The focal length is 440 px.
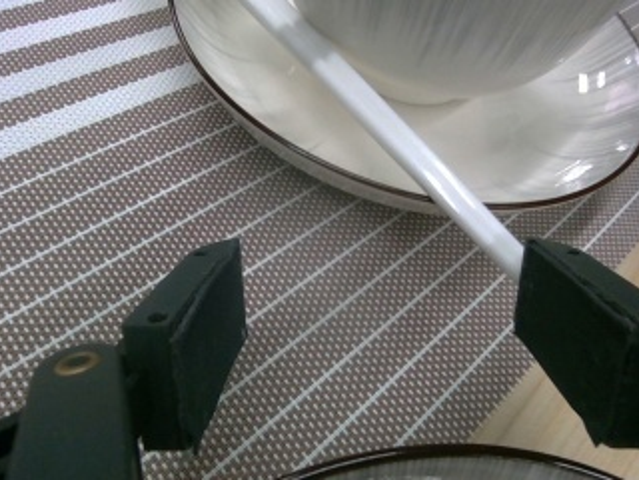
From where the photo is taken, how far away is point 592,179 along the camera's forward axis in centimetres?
13.0

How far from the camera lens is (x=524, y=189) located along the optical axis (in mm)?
140

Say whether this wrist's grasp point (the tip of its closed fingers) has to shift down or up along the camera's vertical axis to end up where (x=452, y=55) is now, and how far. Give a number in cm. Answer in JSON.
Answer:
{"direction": "up", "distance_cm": 5.6}

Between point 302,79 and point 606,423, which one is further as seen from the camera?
point 302,79

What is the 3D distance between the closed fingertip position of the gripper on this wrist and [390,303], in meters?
0.024

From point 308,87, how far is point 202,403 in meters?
0.125

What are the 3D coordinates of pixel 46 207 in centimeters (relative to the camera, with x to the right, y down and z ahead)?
(-8.1, -1.0, 13.3)

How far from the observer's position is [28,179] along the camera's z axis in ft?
0.448

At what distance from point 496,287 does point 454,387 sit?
0.038 meters

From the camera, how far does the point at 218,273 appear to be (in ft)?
0.274

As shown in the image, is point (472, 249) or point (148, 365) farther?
point (472, 249)

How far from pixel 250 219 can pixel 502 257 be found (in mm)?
78

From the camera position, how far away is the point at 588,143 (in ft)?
0.513

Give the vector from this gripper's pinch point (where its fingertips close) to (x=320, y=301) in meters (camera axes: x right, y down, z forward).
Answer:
(-0.015, 0.011, 0.017)

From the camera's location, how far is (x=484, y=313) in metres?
0.135

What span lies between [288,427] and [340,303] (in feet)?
0.123

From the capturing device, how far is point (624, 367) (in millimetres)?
64

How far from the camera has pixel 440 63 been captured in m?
0.117

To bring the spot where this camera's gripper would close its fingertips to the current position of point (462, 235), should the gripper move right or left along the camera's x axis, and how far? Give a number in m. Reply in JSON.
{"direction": "right", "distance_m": 0.035}

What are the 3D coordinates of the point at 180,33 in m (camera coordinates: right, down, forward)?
(-0.042, -0.062, 0.132)

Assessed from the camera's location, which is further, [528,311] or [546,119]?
[546,119]

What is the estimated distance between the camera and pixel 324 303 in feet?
0.426

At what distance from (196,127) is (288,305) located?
0.074m

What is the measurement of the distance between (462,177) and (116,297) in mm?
117

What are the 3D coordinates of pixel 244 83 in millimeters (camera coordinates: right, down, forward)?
(-26, -55, 153)

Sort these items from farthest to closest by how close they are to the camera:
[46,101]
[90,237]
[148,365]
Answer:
[46,101] > [90,237] > [148,365]

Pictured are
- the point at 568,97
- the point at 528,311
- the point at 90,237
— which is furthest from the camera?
the point at 568,97
